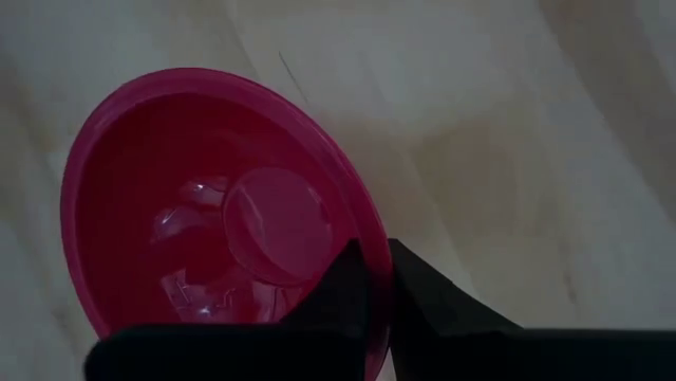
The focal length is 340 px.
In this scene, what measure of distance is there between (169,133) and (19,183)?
156 millimetres

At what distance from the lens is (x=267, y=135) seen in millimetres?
106

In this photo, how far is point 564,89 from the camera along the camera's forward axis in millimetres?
125

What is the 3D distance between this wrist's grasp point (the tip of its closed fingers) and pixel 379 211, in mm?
39

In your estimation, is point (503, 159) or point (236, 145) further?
point (503, 159)

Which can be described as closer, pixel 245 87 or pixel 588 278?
pixel 245 87

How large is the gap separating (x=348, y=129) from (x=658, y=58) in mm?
112

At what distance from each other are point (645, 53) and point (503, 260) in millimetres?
88

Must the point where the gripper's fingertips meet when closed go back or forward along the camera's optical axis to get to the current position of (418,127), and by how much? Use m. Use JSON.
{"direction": "forward", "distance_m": 0.030}

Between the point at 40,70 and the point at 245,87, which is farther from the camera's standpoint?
the point at 40,70

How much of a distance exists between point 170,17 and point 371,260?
0.15 m

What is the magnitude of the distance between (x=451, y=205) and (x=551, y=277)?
0.05 meters

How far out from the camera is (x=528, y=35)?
0.413 ft

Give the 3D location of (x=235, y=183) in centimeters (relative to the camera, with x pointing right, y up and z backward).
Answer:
(-3.6, 0.3, -11.9)

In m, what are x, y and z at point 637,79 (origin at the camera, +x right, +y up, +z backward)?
(0.105, 0.040, -0.120)

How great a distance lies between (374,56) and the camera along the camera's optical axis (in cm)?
14.0

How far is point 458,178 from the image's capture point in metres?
0.14

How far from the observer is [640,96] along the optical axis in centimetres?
12.0

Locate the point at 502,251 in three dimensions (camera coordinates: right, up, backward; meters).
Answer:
(0.066, -0.024, -0.138)

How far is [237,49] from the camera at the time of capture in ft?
0.51

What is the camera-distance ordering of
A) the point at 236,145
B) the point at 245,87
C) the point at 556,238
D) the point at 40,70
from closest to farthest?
the point at 245,87, the point at 236,145, the point at 556,238, the point at 40,70

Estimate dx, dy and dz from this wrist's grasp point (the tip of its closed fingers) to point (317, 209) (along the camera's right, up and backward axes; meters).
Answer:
(-0.018, 0.013, -0.004)

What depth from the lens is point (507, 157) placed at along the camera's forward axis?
5.24 inches

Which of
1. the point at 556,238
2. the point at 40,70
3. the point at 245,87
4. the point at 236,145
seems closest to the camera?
the point at 245,87

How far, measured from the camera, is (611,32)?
120 mm

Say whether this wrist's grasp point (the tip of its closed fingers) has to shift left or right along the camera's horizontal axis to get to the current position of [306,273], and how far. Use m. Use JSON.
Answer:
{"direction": "left", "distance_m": 0.022}

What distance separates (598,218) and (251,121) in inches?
5.13
